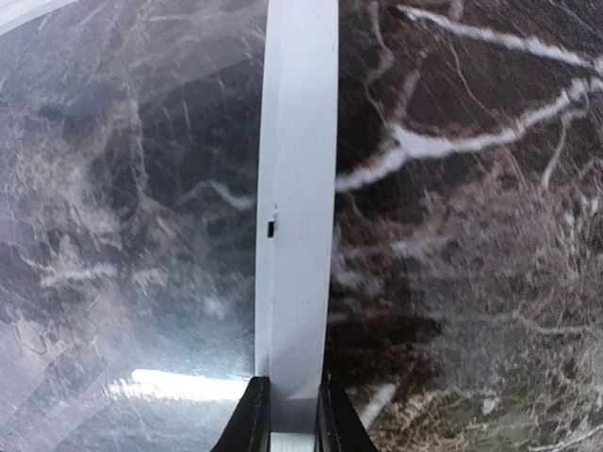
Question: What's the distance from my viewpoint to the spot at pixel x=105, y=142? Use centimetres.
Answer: about 10.0 centimetres

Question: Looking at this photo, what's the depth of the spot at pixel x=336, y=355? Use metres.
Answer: about 0.100 metres

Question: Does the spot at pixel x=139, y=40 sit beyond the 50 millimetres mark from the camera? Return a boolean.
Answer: true

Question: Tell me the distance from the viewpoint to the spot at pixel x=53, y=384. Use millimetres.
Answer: about 117 millimetres

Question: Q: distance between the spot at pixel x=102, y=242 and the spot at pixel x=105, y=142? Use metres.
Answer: about 0.036 metres

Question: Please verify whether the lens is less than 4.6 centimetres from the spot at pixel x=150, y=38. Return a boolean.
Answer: false

